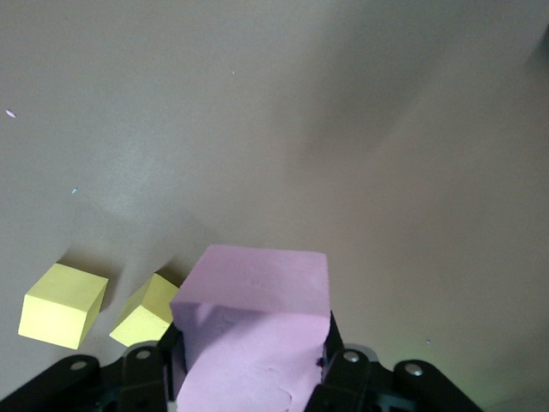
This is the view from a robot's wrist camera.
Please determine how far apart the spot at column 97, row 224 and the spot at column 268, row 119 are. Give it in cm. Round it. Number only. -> 23
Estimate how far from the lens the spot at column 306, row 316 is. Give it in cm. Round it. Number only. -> 12
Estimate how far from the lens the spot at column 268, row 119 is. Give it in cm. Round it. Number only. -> 34
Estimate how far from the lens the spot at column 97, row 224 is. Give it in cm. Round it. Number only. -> 38
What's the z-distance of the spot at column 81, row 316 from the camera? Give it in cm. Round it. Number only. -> 36
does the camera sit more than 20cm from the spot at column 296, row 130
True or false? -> true
